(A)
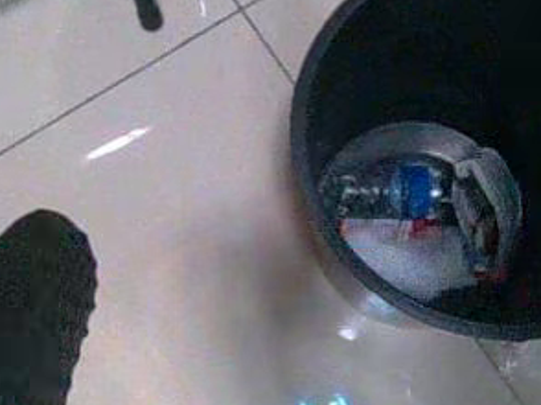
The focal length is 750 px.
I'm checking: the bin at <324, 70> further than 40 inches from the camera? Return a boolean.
False
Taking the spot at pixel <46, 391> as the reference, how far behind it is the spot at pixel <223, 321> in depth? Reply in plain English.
The front-to-back separation from the spot at pixel <46, 391> back to the spot at pixel <223, 321> is 23.2 inches.
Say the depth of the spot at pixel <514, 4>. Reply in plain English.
As far as I can tell, the spot at pixel <514, 4> is 19.8 inches from the camera.
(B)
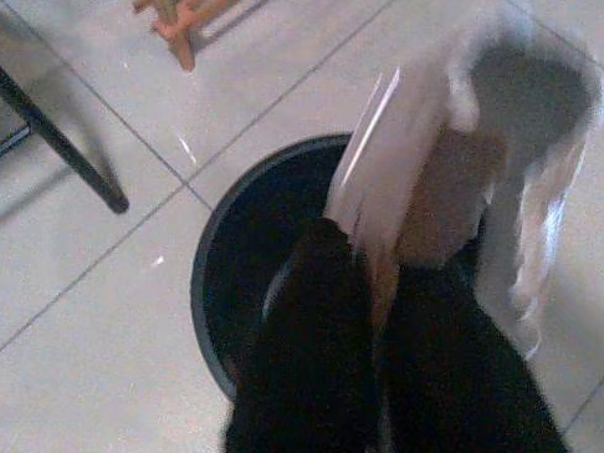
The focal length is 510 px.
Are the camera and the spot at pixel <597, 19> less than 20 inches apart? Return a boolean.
False
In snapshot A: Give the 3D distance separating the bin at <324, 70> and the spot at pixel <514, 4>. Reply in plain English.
The straight-line distance between the bin at <324, 70> and the spot at pixel <514, 4> is 5.5 inches.
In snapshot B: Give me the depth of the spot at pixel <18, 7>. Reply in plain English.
The spot at pixel <18, 7> is at a depth of 30.1 inches.
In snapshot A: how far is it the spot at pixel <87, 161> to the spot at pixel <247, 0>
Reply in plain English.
The vector from the spot at pixel <87, 161> to the spot at pixel <247, 0> has a length of 8.8 inches.
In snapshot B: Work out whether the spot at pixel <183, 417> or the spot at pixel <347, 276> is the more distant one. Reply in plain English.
Ranking the spot at pixel <183, 417> and the spot at pixel <347, 276> by depth, the farther comes out as the spot at pixel <183, 417>.
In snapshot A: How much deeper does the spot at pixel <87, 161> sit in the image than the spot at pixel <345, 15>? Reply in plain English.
Along the viewing axis, the spot at pixel <87, 161> lies beyond the spot at pixel <345, 15> by 9.8 inches.
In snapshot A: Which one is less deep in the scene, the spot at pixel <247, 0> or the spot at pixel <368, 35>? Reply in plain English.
From the camera's viewpoint, the closer of the spot at pixel <247, 0> and the spot at pixel <368, 35> is the spot at pixel <368, 35>.
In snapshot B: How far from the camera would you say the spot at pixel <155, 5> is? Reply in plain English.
The spot at pixel <155, 5> sits 23.8 inches from the camera.
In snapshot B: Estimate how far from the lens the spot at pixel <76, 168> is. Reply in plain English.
The spot at pixel <76, 168> has a depth from the camera of 22.9 inches.
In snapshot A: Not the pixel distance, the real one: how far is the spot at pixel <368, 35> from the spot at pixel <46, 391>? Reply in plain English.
The real-world distance between the spot at pixel <368, 35> and the spot at pixel <46, 391> is approximately 18.1 inches.
